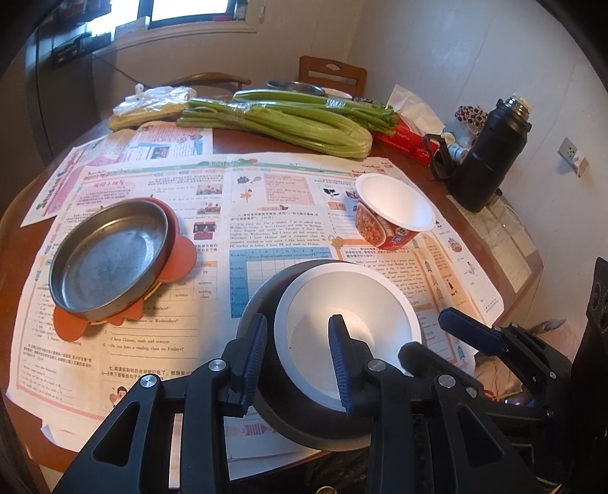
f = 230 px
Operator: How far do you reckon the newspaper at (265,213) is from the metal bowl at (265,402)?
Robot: 20.7 centimeters
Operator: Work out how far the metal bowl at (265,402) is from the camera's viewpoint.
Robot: 12.1 centimeters
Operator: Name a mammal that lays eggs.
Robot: The platypus is a mammal that lays eggs.
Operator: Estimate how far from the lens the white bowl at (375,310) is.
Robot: 19.0 centimeters
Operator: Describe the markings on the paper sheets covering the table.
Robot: Printed text and small colorful pictures
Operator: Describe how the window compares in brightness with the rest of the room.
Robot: The window is much brighter than the rest of the room and looks washed out.
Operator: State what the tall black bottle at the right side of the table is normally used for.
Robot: It is normally used for carrying drinks and keeping them hot or cold.
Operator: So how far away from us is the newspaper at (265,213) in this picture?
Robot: 27.2 centimeters
